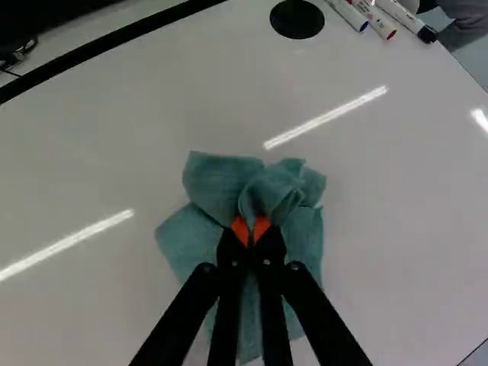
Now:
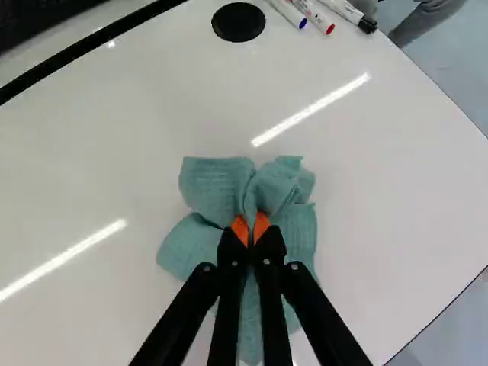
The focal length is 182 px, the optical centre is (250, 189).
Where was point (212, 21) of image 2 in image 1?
[270, 16]
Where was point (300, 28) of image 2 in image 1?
[359, 31]
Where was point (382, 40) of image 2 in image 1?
[440, 51]
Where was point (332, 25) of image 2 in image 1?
[394, 31]
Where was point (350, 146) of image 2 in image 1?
[409, 155]
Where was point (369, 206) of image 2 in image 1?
[428, 219]
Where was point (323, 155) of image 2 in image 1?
[382, 161]
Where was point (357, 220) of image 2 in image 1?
[415, 233]
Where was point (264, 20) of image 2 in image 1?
[323, 20]
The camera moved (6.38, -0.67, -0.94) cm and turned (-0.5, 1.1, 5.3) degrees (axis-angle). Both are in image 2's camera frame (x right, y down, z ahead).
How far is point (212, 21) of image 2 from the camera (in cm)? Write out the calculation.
Match in image 1: (270, 16)
Lens distortion: small
Without the rotation = (270, 16) rotated by (0.5, -1.1, -5.3) degrees = (250, 12)
Parallax in x = 250 - 212 = 38 px
Pixels from centre = 250 - 250 = 0 px
Depth = (focal length * move right - pixels from centre * move ahead) / parallax = (182 * 6.38 - 0 * (-0.94)) / 38 = (1161.16 - 0) / 38 = 1161.16 / 38 = 30.6 cm
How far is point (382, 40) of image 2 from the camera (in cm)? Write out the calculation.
Match in image 1: (440, 51)
Lens distortion: too large to triangulate
Estimated depth ~ 29.1 cm
